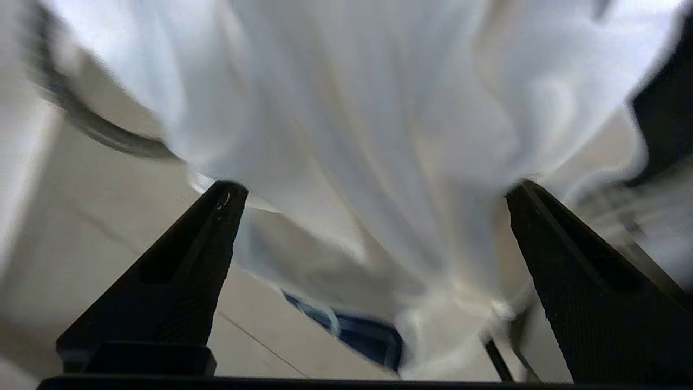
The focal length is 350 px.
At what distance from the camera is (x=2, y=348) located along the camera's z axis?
949 mm

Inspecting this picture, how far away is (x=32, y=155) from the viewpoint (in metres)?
0.561

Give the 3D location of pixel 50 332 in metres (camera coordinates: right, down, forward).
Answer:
(-0.765, 0.345, 0.892)

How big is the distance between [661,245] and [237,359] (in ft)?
2.708

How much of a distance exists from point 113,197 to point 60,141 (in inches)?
5.44

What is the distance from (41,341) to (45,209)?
46.9 centimetres

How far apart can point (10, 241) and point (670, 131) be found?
38.50 inches

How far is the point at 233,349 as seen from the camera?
0.816 meters

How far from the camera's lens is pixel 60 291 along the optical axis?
2.688 feet

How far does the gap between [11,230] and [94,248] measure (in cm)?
13.7

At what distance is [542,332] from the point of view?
1.205 feet

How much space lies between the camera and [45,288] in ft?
2.688

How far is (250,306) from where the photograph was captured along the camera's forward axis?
75.4 centimetres

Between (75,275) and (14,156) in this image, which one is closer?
(14,156)

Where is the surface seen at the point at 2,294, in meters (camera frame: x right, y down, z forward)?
(-0.798, 0.224, 0.807)

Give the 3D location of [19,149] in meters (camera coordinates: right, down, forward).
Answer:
(-0.503, -0.074, 0.533)

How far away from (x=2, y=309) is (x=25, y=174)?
0.517 m

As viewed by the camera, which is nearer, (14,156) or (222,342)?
(14,156)

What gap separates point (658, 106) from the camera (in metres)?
0.204

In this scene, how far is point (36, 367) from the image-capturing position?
972 mm
